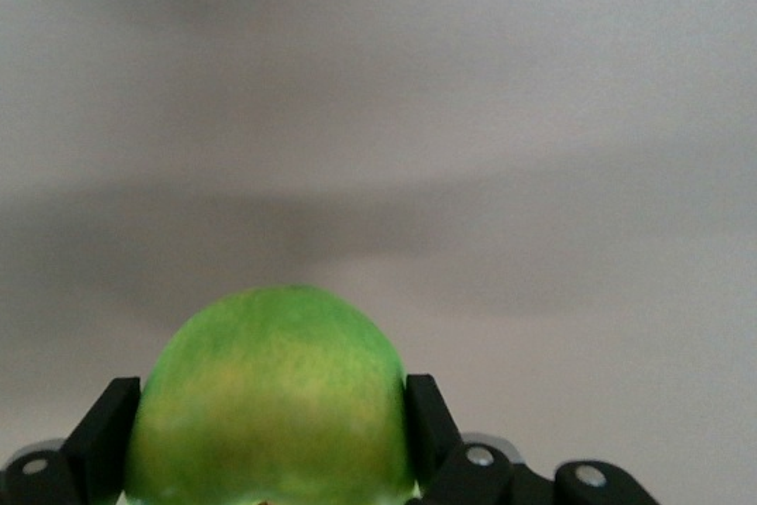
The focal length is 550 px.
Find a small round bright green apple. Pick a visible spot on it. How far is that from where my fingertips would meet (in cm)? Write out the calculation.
Where the fingertips would meet: pixel (273, 392), depth ≈ 16.4 cm
Small round bright green apple: pixel (269, 428), depth ≈ 12.4 cm
Forward = object depth - fingertip depth = 12.4 - 16.4 = -4.0 cm
Right of the fingertips ≈ 0.2 cm
Down from the fingertips ≈ -0.6 cm
Straight-line distance = sqrt(forward^2 + right^2 + down^2) = sqrt((-4.0)^2 + 0.2^2 + (-0.6)^2) = 4.0 cm
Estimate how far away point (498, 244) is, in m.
0.251
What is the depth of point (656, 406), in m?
0.305
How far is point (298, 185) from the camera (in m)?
0.238
